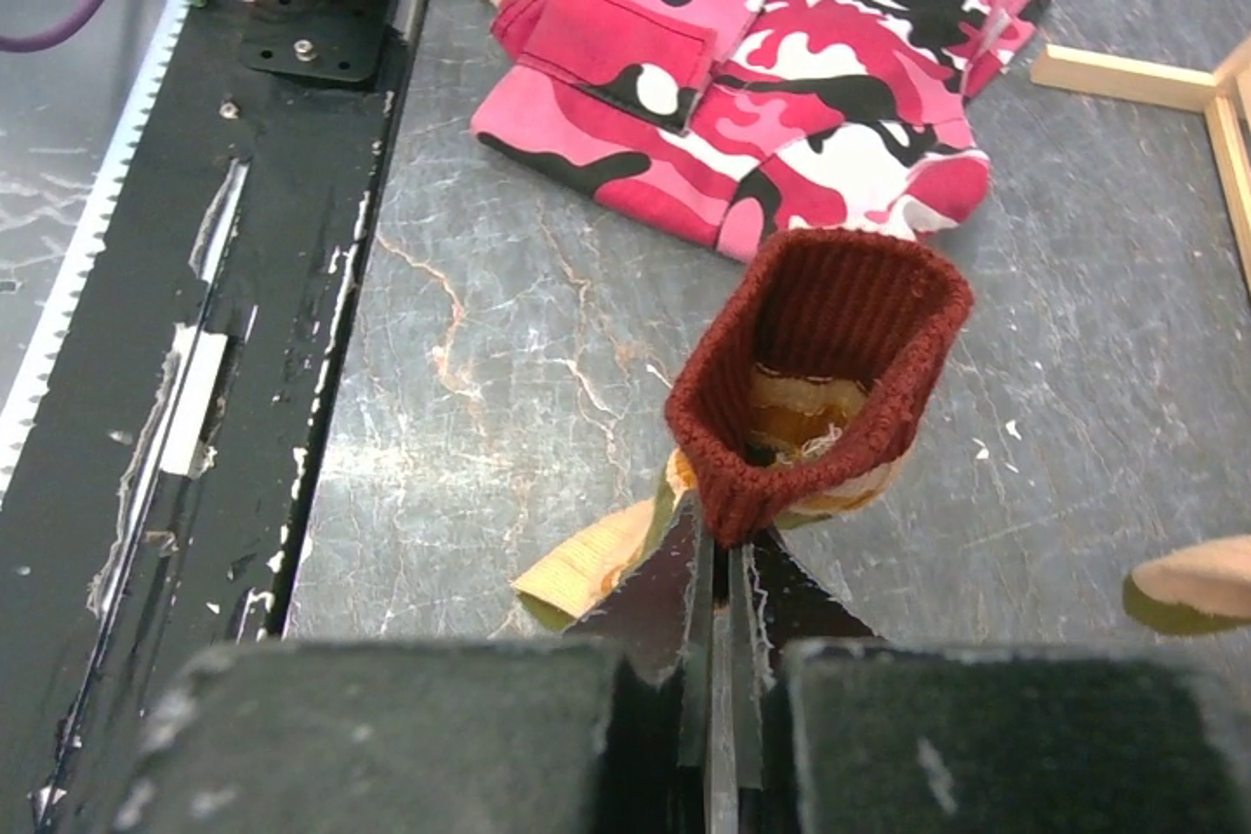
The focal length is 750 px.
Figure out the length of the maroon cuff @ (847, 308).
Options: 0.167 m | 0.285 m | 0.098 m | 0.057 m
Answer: 0.057 m
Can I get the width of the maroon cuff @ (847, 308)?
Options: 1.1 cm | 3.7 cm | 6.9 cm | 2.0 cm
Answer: 3.7 cm
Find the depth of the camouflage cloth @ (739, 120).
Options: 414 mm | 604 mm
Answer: 414 mm
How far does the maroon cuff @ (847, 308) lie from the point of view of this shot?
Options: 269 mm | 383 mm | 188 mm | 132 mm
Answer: 132 mm
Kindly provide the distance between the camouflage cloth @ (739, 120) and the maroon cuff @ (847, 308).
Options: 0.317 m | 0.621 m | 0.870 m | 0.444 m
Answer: 0.317 m
